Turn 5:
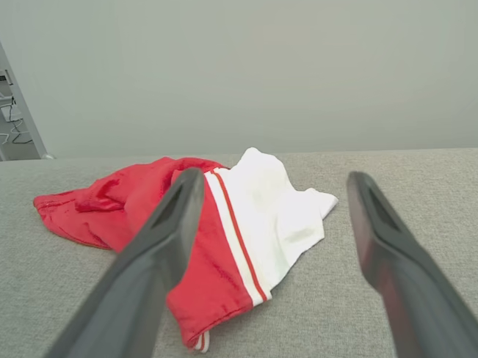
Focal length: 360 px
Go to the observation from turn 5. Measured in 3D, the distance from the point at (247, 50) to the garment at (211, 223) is 456 mm.
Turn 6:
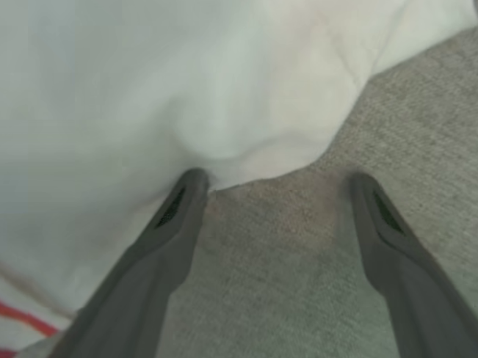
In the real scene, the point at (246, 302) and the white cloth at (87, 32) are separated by 84 mm, point to point.
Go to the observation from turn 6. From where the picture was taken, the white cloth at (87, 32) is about 87 mm away.
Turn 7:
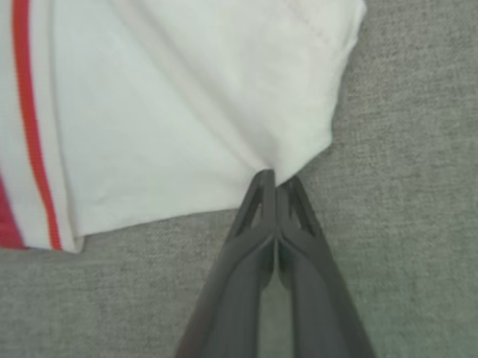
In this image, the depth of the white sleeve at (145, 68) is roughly 110 mm.
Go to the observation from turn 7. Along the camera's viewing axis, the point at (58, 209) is 119 mm out.
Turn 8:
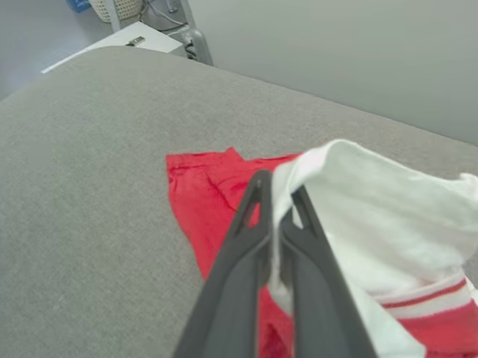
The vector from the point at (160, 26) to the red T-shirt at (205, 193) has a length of 1310 mm.
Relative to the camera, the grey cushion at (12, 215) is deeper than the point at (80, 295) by 79 mm.
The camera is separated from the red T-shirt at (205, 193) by 359 mm.
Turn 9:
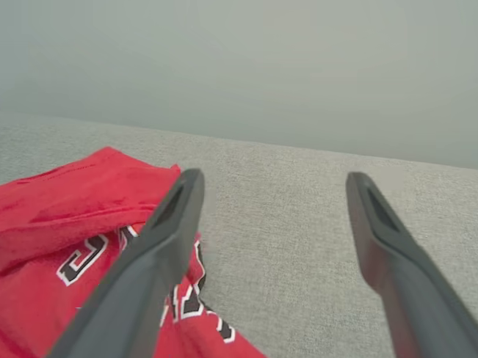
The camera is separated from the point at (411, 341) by 65 mm.
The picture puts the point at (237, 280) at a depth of 265 mm.
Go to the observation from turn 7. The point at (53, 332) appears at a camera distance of 119 mm.
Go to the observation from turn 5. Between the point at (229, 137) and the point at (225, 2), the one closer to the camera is the point at (225, 2).
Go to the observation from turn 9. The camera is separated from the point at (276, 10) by 524 mm.
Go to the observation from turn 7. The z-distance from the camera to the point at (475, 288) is 100 mm.
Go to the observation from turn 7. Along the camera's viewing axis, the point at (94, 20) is 113 mm out.
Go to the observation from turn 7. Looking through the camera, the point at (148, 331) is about 115 mm away.
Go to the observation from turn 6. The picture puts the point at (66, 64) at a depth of 90 mm.
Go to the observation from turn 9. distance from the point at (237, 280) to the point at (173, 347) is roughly 74 mm
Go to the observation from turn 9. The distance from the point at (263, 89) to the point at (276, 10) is 134 mm.
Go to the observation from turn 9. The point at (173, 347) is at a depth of 202 mm.
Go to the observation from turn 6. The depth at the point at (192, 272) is 106 mm.
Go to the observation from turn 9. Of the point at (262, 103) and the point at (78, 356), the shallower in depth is the point at (78, 356).
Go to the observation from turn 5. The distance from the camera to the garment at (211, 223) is 276 mm.
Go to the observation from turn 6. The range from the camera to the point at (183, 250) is 88 mm.
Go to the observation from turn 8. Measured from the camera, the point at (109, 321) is 311 mm away.
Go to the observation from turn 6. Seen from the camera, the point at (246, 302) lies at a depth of 108 mm.
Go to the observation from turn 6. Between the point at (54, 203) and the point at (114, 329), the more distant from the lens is the point at (54, 203).
